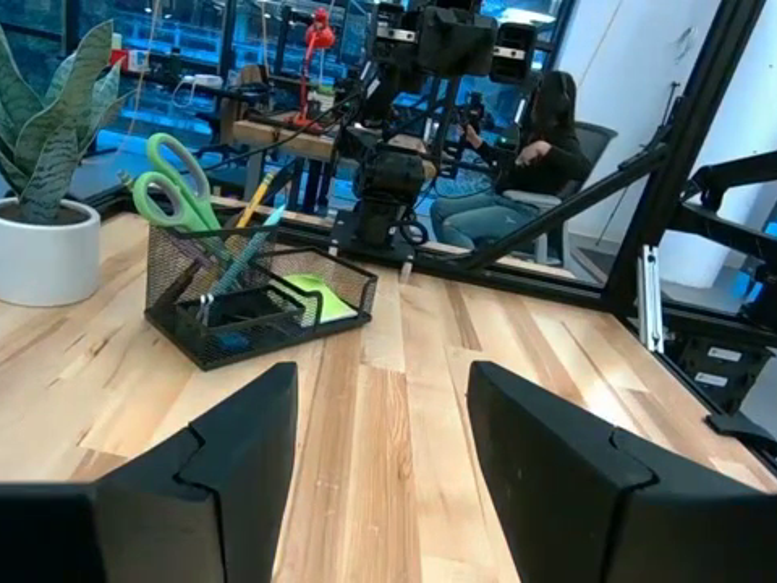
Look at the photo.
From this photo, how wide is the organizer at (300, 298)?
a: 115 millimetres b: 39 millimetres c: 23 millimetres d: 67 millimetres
a
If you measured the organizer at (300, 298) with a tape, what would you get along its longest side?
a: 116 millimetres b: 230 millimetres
b
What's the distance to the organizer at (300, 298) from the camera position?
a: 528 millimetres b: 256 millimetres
a
